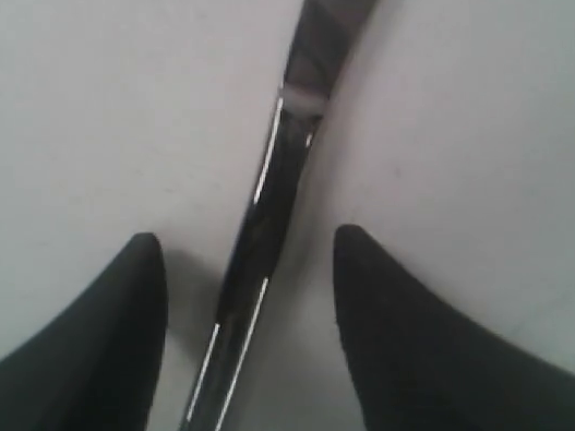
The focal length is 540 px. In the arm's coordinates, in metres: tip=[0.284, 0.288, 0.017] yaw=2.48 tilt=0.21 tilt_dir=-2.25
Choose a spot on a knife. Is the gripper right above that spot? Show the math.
Knife: pixel (268, 200)
Spot straight below the gripper: (237, 285)
Error right in the picture ≈ 0.007 m
Error up in the picture ≈ 0.021 m
Picture right, in the arm's axes = (cos(yaw), sin(yaw)) = (cos(2.48), sin(2.48)) = (-0.789, 0.614)
Picture up, in the arm's axes = (-sin(yaw), cos(yaw)) = (-0.614, -0.789)
Move = error right * picture right + error up * picture up = 0.007 * (-0.789, 0.614) + 0.021 * (-0.614, -0.789) = (-0.018, -0.012) m
New position = tip + move = (0.284, 0.288) + (-0.018, -0.012) = (0.266, 0.276) m
Length of the move = sqrt((-0.018)^2 + (-0.012)^2) = 0.022 m
Lined up (within 0.02 m)? 0.022 >= 0.02, so no
